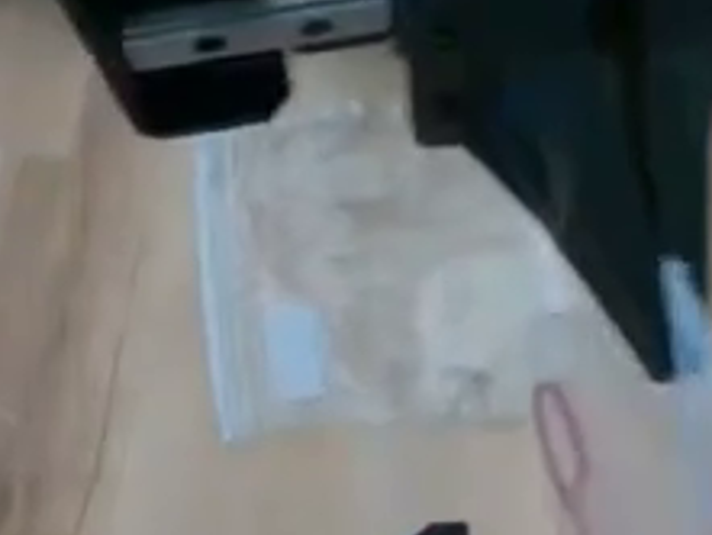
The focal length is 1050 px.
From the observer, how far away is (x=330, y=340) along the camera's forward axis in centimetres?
43.1

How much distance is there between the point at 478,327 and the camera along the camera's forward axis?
1.448 ft

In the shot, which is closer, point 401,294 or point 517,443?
point 517,443

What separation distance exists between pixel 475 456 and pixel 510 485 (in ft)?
0.06

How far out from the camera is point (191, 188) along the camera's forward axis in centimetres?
46.3

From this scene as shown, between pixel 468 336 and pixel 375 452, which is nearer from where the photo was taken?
pixel 375 452

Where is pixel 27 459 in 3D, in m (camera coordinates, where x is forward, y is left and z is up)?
(0.392, 0.116, -0.070)

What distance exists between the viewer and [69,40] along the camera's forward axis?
1.633ft

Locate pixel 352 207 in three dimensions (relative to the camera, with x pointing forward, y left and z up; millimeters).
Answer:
(467, -1, 25)

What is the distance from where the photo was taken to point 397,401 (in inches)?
16.49

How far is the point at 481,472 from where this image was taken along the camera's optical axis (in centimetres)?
40.6

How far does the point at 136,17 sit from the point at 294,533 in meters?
0.23

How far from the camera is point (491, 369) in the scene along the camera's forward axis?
16.97 inches

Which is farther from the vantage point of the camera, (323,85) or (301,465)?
(323,85)

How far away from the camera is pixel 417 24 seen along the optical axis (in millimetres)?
187

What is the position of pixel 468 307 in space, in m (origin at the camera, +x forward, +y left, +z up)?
(0.446, -0.049, -0.018)

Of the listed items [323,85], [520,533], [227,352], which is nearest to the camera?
[520,533]

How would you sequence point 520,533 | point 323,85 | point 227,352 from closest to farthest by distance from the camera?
point 520,533 → point 227,352 → point 323,85

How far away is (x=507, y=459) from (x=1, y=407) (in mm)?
189

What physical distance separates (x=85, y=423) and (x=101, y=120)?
0.462ft

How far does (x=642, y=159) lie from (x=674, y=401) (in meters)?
0.04

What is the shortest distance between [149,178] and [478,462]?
18.2 cm

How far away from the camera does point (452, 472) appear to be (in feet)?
1.33
